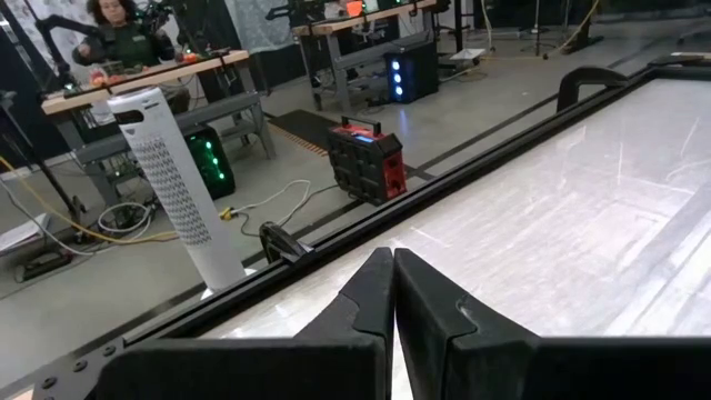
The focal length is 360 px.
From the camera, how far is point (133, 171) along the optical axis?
2.553 m

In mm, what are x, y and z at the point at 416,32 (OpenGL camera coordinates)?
(568, 1702, -3559)

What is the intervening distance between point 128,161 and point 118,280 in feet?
3.175

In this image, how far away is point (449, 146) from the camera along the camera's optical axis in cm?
251.1

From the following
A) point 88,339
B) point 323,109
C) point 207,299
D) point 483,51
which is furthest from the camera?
point 483,51

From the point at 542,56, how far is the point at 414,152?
8.357ft

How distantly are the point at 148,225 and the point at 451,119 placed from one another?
241.5 centimetres

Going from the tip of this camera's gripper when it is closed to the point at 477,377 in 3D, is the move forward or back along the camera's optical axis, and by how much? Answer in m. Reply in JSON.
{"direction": "back", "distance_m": 0.062}

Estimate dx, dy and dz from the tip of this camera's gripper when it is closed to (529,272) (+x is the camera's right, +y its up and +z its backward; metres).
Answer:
(0.133, -0.038, -0.190)

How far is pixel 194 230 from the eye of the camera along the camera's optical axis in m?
1.371

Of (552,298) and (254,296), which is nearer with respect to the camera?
(552,298)

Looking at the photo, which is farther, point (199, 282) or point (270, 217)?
point (270, 217)

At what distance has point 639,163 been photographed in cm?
40.4

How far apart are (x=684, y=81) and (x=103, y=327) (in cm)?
223.7

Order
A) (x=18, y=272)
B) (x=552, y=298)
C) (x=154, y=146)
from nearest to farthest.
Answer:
(x=552, y=298), (x=154, y=146), (x=18, y=272)

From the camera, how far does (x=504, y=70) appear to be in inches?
149.79

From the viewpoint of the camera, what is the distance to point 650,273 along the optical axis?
274 mm

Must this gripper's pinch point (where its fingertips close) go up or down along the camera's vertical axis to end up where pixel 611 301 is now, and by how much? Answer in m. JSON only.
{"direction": "down", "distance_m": 0.052}

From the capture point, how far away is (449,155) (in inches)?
94.41

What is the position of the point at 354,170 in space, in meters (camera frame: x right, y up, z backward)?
(-0.022, 0.185, -1.990)

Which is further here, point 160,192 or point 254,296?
point 160,192

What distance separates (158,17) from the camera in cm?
201.8

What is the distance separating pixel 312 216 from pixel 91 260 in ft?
4.869

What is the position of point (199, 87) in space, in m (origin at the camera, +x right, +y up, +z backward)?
(-1.148, 0.841, -2.575)

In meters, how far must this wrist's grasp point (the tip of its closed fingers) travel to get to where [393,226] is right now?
0.285

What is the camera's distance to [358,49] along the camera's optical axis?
3.406 meters

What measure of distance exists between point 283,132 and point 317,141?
55.7cm
